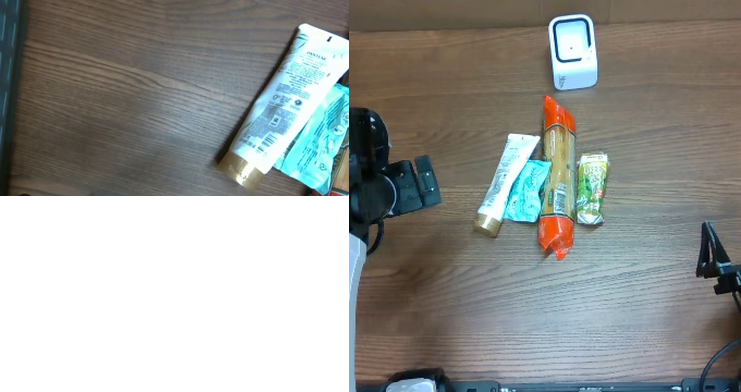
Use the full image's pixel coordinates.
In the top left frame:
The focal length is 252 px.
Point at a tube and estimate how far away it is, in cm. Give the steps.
Pixel: (289, 96)
Edges: (226, 173), (335, 35)
Apparent size = √((335 − 226)² + (173 − 35)²) = 176 px
Actual size ≈ 20.9 cm
Depth = focal length × actual size / apparent size = 252 × 20.9 / 176 = 29.9 cm
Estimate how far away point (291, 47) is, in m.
0.310
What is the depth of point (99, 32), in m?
0.310
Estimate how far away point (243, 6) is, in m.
0.318
